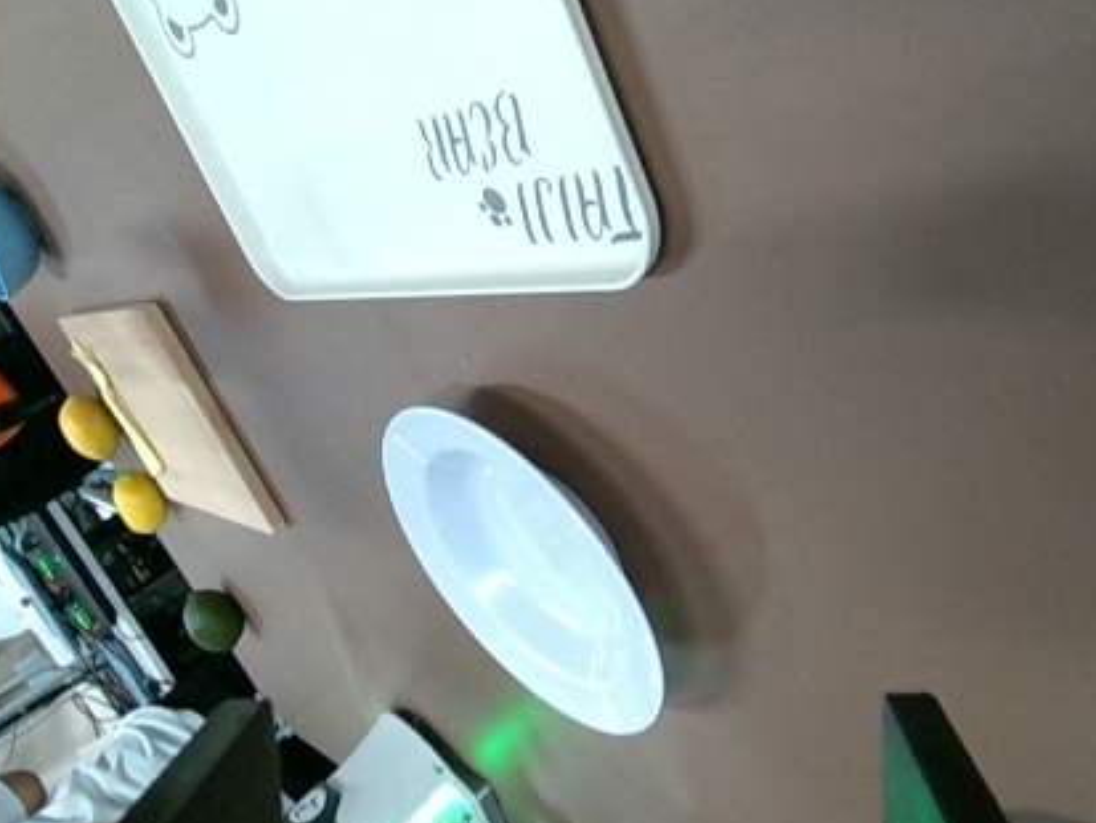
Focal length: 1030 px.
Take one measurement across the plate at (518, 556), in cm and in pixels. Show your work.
Real size ~ 21.3 cm
Edge pixels: (402, 412), (651, 723)
Apparent size = sqrt((651 - 402)**2 + (723 - 412)**2) = 398 px
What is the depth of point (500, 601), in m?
0.636
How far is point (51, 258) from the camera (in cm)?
106.7
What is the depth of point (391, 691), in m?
1.012
